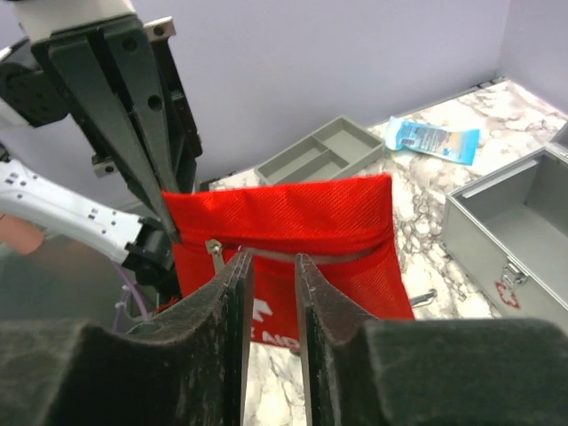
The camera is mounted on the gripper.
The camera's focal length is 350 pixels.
- Depth to pixel (79, 38), please. Answer in inches. Roughly is fine.
= 7
- Judging by depth only, is pixel (221, 308) nearer to the viewer than pixel (230, 77)?
= Yep.
- Along the viewing direction, how far away is pixel (109, 324) in inches? Roughly is fine.
= 24
- what is distance of pixel (552, 313) to the camera
Answer in inches. Roughly is fine.
= 14
